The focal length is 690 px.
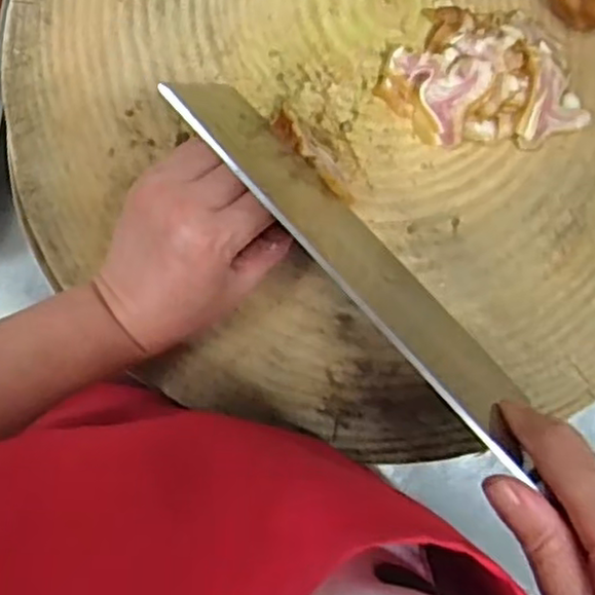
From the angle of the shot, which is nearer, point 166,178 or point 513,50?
point 166,178

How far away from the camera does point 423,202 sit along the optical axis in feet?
1.425

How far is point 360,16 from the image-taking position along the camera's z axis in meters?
0.418

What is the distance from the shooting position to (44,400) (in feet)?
1.083

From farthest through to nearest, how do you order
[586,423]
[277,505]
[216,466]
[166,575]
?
[586,423], [216,466], [277,505], [166,575]

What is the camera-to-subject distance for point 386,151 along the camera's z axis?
16.84 inches

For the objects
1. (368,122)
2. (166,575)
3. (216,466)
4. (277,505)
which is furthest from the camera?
(368,122)

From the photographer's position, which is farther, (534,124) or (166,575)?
(534,124)

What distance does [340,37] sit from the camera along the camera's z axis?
41.7 cm

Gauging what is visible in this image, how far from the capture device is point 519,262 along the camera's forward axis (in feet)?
1.469

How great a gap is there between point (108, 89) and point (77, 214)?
0.077m

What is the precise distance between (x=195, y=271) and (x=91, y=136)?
123 millimetres

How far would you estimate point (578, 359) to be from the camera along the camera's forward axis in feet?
1.494

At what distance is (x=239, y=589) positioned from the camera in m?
0.177

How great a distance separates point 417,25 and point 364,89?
53 millimetres

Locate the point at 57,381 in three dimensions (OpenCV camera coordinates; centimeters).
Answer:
(-11.9, 4.2, 33.4)

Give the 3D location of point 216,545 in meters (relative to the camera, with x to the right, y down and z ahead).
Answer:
(-0.023, 0.067, 0.194)

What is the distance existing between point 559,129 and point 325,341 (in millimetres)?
198

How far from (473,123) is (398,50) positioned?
65 mm

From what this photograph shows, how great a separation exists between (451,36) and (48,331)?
293mm

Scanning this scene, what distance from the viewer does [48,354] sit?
1.083 feet

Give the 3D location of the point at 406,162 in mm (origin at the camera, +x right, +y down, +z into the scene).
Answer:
(67, -84, 430)

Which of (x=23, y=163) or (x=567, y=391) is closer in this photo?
(x=23, y=163)
